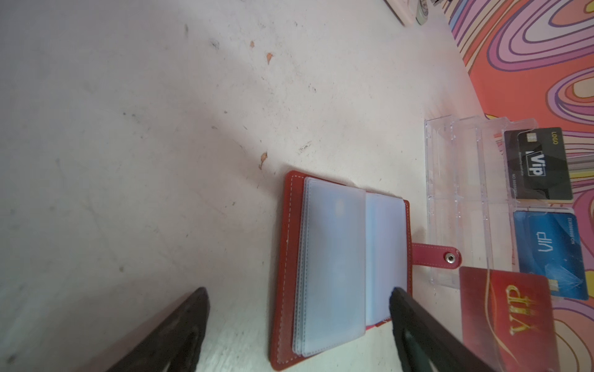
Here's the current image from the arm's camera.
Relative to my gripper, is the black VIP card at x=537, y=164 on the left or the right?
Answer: Right.
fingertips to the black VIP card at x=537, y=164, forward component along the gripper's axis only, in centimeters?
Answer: 17.2 cm.
